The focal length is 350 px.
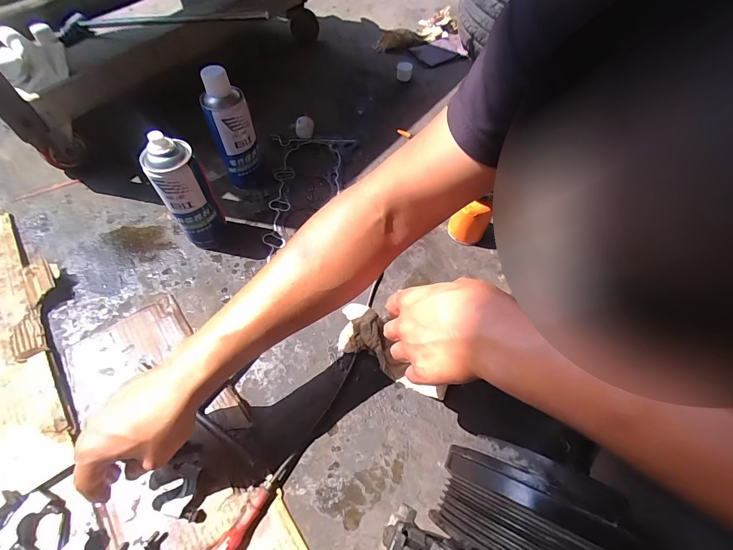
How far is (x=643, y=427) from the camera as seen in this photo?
0.603 feet

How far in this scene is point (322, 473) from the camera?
0.402 m

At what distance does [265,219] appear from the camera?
1.973ft

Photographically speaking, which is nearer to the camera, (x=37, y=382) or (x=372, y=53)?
(x=37, y=382)

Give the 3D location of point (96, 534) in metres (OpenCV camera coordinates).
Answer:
(-0.272, 0.261, 0.352)

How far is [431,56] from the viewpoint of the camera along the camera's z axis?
914mm

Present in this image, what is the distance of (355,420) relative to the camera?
0.433 meters

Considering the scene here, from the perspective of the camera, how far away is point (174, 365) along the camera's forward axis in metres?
0.307

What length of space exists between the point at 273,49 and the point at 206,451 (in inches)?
34.63

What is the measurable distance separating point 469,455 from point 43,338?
558 millimetres

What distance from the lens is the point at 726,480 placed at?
171 mm

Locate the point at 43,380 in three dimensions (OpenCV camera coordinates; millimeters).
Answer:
(-397, 129, 431)

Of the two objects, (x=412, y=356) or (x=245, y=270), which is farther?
(x=245, y=270)

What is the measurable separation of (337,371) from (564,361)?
307 mm

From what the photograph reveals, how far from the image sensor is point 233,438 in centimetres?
40.5

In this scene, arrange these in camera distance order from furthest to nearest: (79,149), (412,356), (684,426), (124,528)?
(79,149) > (124,528) > (412,356) > (684,426)

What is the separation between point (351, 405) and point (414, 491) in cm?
11.9

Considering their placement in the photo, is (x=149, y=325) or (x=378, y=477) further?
(x=149, y=325)

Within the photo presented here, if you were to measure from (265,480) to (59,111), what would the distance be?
66.7 centimetres

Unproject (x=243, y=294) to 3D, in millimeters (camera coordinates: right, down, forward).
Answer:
(-116, 18, 328)

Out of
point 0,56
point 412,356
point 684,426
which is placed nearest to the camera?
point 684,426

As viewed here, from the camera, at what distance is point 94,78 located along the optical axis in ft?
1.845

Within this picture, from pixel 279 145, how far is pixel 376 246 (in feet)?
1.568
